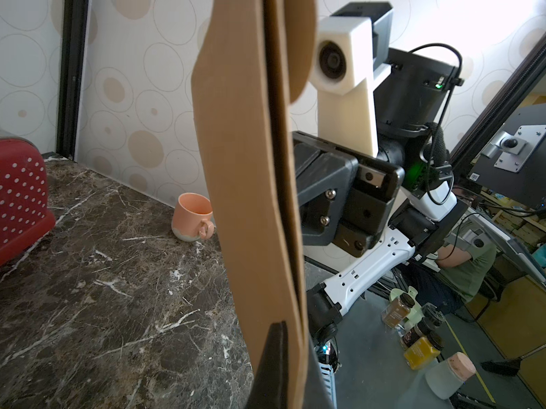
- Euclidean distance pixel column 16, row 373 to pixel column 58, row 391 (cm): 6
- camera depth of pixel column 194, row 205 (cm): 63
- farther from lens, pixel column 58, row 391 or pixel column 374, row 331: pixel column 374, row 331
- Distance (pixel column 345, row 146, pixel column 374, row 331) (cm): 66
- line length pixel column 538, row 128 to pixel column 194, row 205 (cm): 90
- depth at pixel column 16, row 373 (cm): 31
- pixel column 538, row 128 camera depth (cm): 53
- pixel column 345, row 146 depth (from camera) (cm): 18
